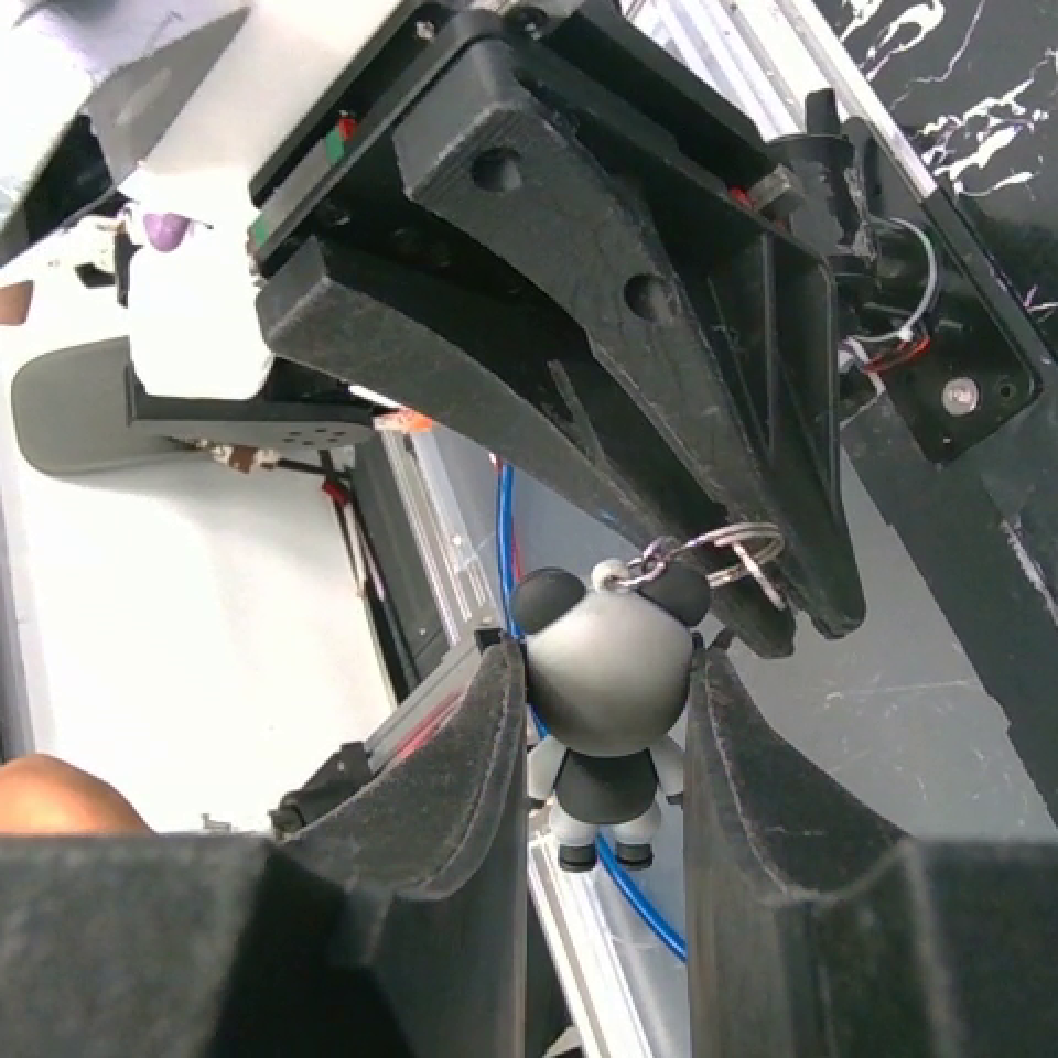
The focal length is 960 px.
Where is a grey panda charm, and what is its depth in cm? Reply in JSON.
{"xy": [609, 644], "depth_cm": 13.3}
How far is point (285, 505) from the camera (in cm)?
260.6
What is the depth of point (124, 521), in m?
2.306
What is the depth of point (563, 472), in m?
0.181
